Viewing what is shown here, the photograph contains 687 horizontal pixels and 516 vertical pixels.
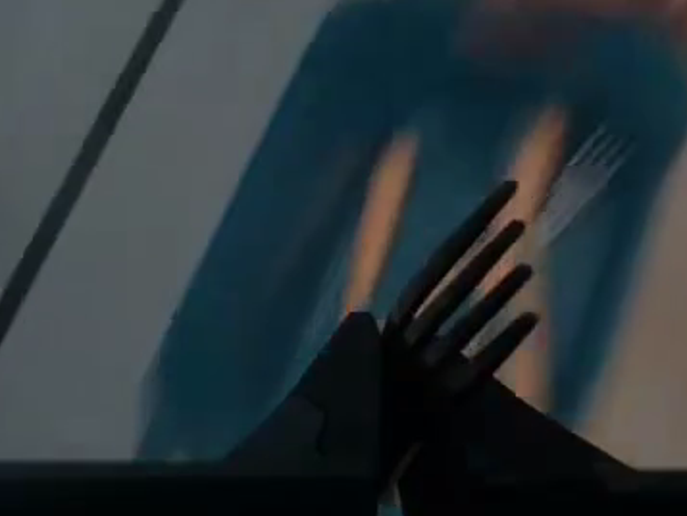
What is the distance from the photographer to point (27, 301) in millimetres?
1506

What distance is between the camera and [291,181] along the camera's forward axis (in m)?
0.34

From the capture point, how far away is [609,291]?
1.044ft

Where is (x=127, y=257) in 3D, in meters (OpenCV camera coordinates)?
(-0.514, -0.003, 1.478)

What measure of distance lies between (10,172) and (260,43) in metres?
0.77

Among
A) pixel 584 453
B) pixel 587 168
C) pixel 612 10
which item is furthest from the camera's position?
pixel 587 168

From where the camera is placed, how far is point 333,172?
1.237 ft

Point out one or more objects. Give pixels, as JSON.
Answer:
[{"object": "black fork", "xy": [470, 278]}]

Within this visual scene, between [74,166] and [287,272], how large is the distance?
1.45m

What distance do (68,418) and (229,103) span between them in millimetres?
835

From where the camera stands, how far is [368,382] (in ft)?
0.25

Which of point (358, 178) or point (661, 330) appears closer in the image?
point (661, 330)

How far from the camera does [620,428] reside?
333 mm

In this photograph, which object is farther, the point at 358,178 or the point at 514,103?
the point at 358,178

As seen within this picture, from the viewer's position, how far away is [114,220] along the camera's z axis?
152.4cm

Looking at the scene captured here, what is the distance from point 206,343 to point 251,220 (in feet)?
0.22

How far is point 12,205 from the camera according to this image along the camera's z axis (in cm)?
162.7

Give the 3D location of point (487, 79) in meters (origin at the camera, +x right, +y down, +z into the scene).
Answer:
(0.083, -0.103, 0.358)
